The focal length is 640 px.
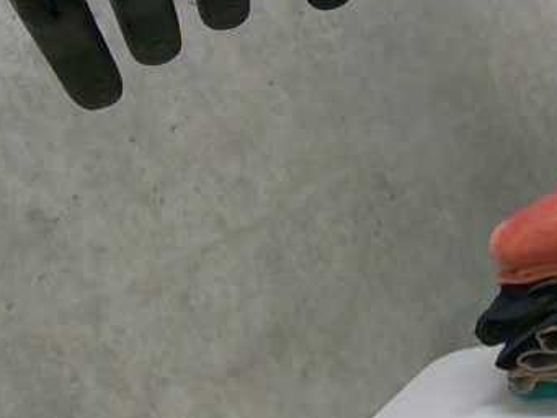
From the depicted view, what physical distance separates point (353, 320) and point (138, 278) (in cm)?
31.1

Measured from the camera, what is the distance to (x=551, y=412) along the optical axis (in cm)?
59.6

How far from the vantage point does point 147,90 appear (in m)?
0.781

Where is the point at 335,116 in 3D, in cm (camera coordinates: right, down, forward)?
(8.7, -13.7, 96.5)

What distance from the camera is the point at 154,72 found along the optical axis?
795 mm

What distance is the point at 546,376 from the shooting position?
0.602 meters

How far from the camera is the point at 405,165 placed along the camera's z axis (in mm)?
1032

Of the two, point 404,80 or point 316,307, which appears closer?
point 316,307

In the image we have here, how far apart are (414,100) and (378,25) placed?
0.457 feet

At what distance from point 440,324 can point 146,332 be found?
1.593 feet

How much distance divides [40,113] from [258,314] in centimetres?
32.6

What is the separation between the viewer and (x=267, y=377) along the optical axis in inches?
29.92

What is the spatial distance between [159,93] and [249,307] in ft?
0.906

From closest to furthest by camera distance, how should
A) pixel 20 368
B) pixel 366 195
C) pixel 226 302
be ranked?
pixel 20 368 < pixel 226 302 < pixel 366 195

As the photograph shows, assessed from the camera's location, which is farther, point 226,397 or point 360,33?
point 360,33

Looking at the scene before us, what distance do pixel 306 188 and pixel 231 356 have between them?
0.864 ft

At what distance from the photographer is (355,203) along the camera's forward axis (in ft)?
3.070

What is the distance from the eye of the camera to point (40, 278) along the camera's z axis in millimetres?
643

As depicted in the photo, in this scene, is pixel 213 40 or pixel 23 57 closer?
pixel 23 57

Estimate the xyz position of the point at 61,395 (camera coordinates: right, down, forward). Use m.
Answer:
(-0.205, 0.178, 0.620)

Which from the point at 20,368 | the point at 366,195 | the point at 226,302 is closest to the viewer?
the point at 20,368

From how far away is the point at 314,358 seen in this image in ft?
2.657

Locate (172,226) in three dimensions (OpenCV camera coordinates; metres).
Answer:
(-0.119, 0.021, 0.745)
